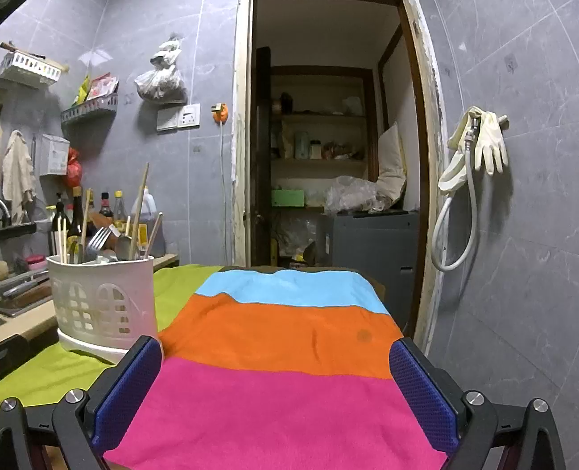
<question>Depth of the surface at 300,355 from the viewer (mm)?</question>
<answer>~315 mm</answer>
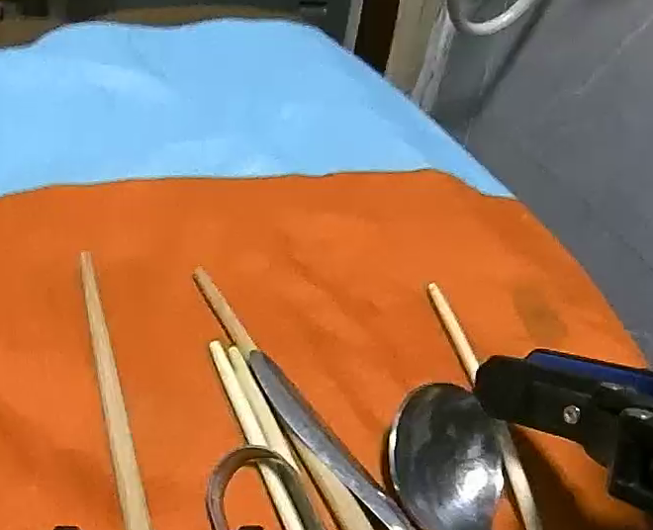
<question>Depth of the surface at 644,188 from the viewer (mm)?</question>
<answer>~709 mm</answer>
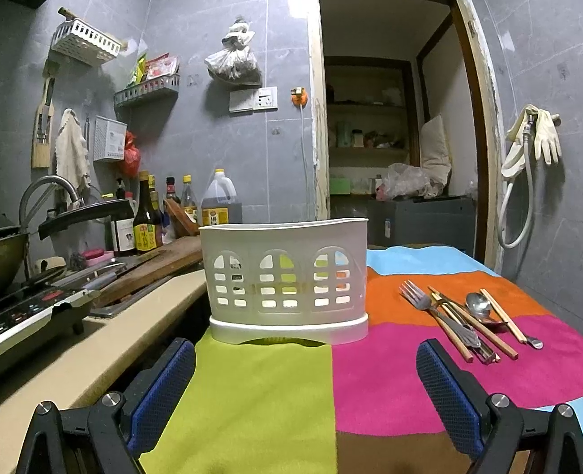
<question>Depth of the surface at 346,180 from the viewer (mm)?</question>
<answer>~2051 mm</answer>
